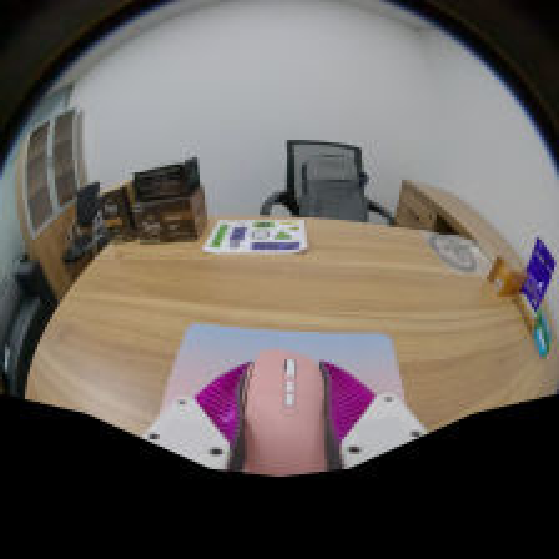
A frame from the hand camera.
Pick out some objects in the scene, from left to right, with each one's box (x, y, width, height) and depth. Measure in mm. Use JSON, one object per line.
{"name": "brown cardboard box", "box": [97, 182, 40, 60], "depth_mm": 392}
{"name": "brown cardboard box", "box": [132, 185, 75, 60], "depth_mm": 405}
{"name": "pastel mouse pad", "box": [160, 324, 244, 88], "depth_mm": 237}
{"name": "white sticker sheet", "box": [202, 220, 105, 35], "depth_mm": 451}
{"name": "black office chair", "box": [260, 140, 134, 85], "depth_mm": 1038}
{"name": "wooden cabinet", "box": [394, 180, 63, 55], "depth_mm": 966}

